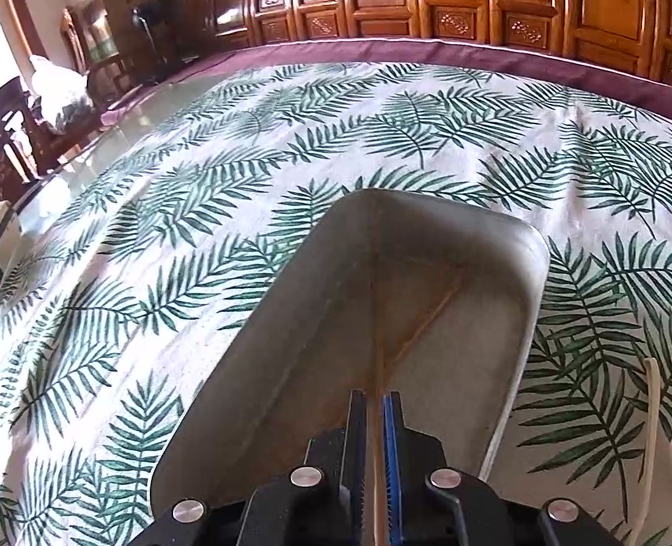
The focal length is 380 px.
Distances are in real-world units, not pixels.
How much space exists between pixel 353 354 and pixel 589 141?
324 millimetres

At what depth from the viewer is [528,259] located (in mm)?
178

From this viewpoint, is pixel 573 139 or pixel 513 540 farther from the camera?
pixel 573 139

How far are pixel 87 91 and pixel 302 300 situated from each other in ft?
5.537

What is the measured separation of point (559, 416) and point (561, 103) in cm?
38.7

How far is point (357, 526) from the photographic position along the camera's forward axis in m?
0.064

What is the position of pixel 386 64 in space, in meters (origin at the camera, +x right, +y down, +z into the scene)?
(0.068, -0.320, 0.509)

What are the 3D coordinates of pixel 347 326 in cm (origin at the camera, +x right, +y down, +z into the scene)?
(0.6, 3.1, 22.2)

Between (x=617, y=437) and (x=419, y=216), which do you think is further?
(x=419, y=216)

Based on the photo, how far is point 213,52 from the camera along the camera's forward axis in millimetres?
1459

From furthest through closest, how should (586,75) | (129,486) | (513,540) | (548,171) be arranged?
(586,75), (548,171), (129,486), (513,540)

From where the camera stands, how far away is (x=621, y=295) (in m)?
0.189

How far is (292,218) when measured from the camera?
0.301 metres

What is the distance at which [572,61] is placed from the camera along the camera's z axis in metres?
0.748

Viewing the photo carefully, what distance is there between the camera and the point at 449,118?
1.193 feet

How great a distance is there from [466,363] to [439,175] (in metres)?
0.174

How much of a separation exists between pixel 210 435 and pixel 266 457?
3.9 cm

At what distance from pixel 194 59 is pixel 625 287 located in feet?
6.063

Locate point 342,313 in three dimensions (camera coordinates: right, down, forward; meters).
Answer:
(0.004, 0.025, 0.228)

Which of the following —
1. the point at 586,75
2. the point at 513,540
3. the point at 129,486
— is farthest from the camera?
the point at 586,75

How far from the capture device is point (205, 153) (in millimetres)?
430

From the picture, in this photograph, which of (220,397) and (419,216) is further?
(419,216)

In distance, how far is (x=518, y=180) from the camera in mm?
281
